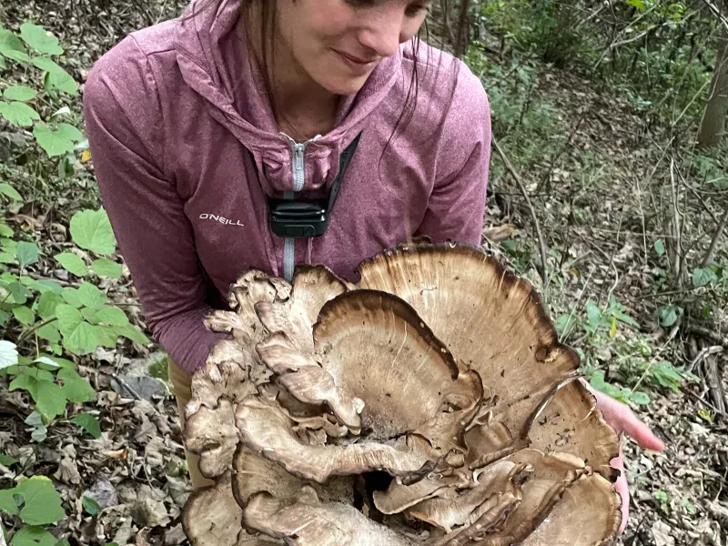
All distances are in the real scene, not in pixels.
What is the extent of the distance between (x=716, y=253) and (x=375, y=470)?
22.0 feet

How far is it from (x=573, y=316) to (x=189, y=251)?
11.6ft

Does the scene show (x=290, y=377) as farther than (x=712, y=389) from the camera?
No

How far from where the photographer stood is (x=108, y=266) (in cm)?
245

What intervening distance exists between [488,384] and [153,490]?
2.06 metres

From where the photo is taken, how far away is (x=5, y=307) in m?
2.69

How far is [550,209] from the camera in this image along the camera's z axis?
21.9ft

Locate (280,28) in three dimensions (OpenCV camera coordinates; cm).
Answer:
(-22, -63, 155)

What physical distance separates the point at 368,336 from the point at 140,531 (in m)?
1.84

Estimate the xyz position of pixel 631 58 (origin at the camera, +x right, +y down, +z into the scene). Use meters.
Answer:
(5.20, -4.15, 11.59)

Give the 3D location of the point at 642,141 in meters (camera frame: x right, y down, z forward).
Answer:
(4.43, -2.09, 9.51)

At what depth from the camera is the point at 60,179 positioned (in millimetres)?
3898

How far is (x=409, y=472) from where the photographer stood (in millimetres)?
1185

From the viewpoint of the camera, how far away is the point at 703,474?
174 inches

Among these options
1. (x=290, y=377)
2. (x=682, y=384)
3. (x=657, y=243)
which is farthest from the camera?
(x=657, y=243)

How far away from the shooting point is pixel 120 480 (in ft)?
9.21

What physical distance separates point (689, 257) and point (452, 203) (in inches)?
210

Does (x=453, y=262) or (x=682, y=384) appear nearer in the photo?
(x=453, y=262)

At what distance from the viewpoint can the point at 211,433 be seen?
130cm

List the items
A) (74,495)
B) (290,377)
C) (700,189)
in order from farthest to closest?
(700,189) → (74,495) → (290,377)

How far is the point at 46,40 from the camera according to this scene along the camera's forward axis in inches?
110

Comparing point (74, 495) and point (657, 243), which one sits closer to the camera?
point (74, 495)

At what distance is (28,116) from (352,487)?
232 cm
